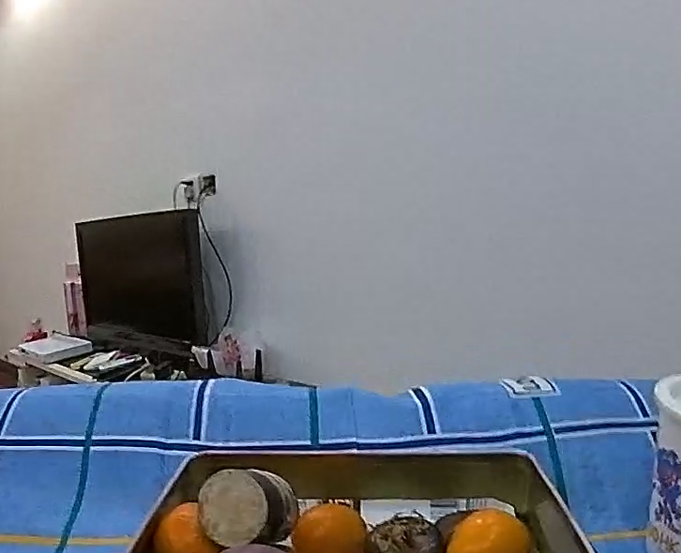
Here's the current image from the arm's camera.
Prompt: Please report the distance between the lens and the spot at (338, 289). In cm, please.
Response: ~161.7 centimeters

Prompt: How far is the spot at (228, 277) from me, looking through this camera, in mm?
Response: ~1890 millimeters

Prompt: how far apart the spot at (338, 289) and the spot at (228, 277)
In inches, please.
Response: ~17.9 inches

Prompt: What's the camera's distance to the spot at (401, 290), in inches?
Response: ~58.8 inches

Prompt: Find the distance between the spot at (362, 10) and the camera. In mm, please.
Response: ~1480 millimeters

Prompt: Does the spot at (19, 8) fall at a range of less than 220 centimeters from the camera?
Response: no

